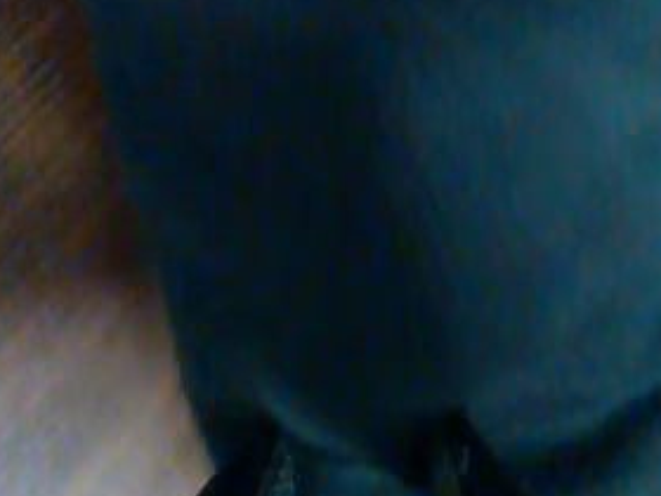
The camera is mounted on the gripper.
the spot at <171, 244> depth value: 0.096 m
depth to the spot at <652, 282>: 0.113 m
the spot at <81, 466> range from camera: 0.104 m
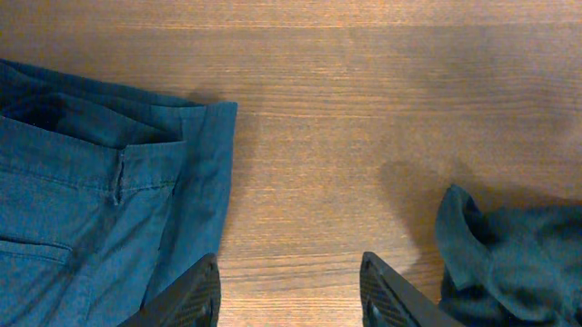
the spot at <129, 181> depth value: 0.232 m
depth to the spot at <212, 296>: 0.088 m
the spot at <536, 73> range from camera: 0.314 m
